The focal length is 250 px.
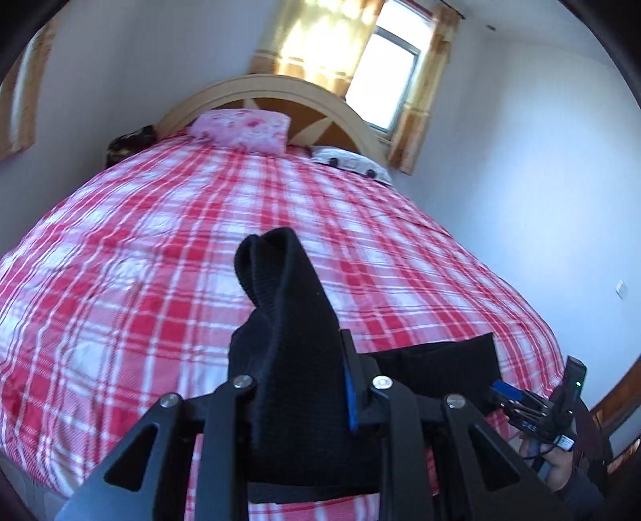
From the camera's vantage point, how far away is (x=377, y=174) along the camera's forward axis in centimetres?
149.2

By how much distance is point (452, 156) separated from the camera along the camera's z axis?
6.141ft

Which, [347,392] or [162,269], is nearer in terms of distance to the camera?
[347,392]

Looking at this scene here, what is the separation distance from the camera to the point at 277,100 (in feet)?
4.489

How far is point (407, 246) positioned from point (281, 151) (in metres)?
0.863

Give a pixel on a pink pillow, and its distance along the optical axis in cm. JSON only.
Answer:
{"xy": [244, 130], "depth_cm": 107.4}

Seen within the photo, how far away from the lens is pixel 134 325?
0.231m

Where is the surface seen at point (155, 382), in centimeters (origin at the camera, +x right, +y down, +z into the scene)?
(-15.9, 11.0, 19.3)

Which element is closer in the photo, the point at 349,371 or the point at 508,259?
the point at 349,371

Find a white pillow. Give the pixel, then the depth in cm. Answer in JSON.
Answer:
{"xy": [352, 164], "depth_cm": 144.5}

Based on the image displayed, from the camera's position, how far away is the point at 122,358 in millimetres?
193

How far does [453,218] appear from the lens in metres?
1.912

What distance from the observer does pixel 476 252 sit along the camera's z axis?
5.442 ft

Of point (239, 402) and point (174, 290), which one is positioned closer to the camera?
point (239, 402)

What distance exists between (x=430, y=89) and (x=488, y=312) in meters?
1.895

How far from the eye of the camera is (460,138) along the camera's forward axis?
5.743ft

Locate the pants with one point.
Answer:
(288,321)

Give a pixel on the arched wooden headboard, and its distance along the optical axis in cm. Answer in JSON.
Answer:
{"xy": [280, 88], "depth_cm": 131.4}

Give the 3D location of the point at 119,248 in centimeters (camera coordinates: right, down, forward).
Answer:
(-32.2, -4.2, 31.4)

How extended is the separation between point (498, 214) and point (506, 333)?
5.061 feet

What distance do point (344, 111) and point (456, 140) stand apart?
1192 millimetres
